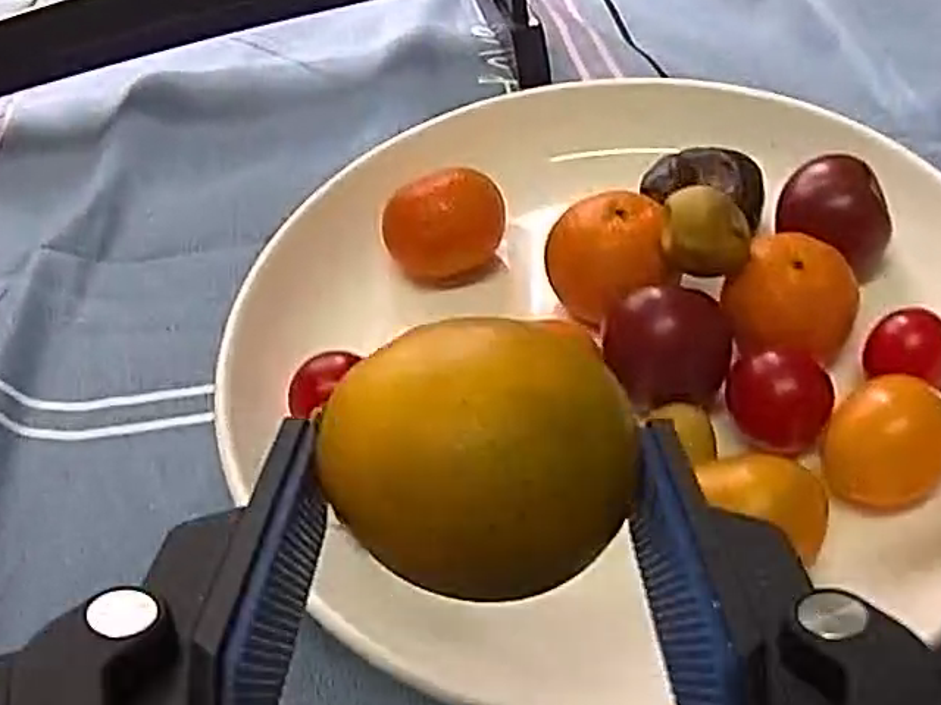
the depth move for the yellow-orange round fruit at (480, 454) to reach the white plate at (530, 649), relative to the camera, is farther
the on-screen vertical direction for getting the white plate at (530, 649) to the yellow-orange round fruit at (480, 454) is up
